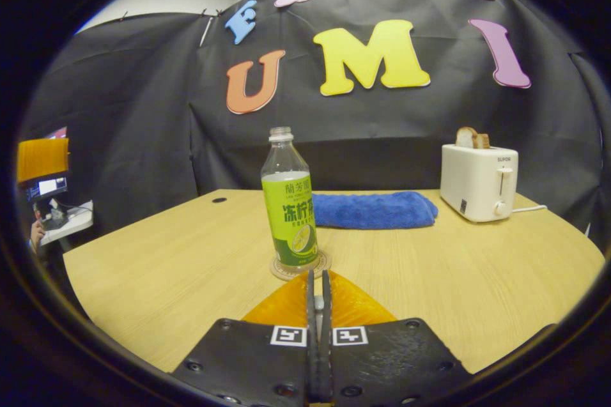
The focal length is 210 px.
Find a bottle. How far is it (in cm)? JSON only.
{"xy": [285, 169], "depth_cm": 25.0}
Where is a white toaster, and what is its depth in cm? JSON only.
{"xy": [479, 169], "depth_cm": 32.3}
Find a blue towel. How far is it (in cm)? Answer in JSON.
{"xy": [402, 209], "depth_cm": 46.4}
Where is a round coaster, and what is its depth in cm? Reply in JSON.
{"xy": [325, 262], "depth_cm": 30.7}
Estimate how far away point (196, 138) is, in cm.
98.4
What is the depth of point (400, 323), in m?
0.070
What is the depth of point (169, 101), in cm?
83.6
